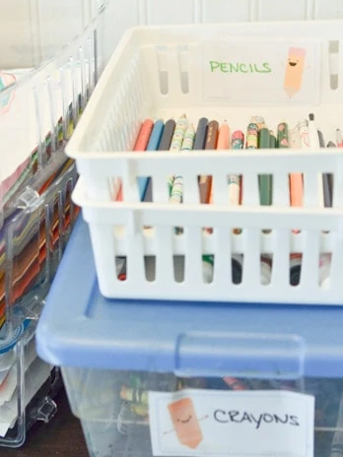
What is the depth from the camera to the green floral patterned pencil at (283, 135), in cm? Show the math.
Opposite edges: (282, 122), (283, 148)
Real size parallel to the image plane ≈ 2.4 cm
Size in pixels = √((283 − 282)² + (148 − 122)²) = 26 px
Focal length ≈ 790 px
Depth = focal length × real size ÷ size in pixels = 790 × 2.4 ÷ 26 = 72.9 cm
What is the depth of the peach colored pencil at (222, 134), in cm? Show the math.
Opposite edges: (226, 122), (222, 150)
Real size parallel to the image plane ≈ 2.6 cm
Size in pixels = √((226 − 222)² + (150 − 122)²) = 28 px
Depth = focal length × real size ÷ size in pixels = 790 × 2.6 ÷ 28 = 73.4 cm
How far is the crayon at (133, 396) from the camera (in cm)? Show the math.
Opposite edges: (119, 393), (148, 397)
Real size parallel to the image plane ≈ 2.2 cm
Size in pixels = √((148 − 119)² + (397 − 393)²) = 29 px
Depth = focal length × real size ÷ size in pixels = 790 × 2.2 ÷ 29 = 59.9 cm
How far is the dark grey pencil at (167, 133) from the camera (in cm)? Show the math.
Opposite edges: (171, 119), (163, 151)
Real size parallel to the image plane ≈ 3.0 cm
Size in pixels = √((171 − 163)² + (151 − 119)²) = 33 px
Depth = focal length × real size ÷ size in pixels = 790 × 3.0 ÷ 33 = 71.8 cm
